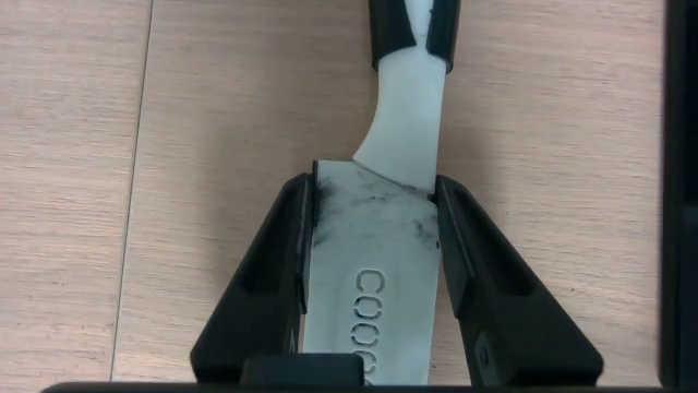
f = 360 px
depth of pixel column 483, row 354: 3.2 inches
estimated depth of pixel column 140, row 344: 5.3 inches
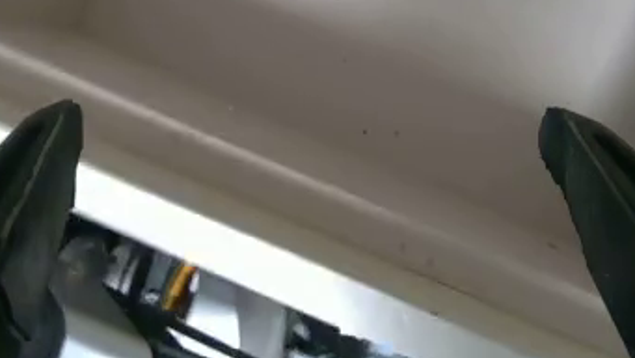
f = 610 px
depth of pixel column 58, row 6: 13.2 inches
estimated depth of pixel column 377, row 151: 15.1 inches
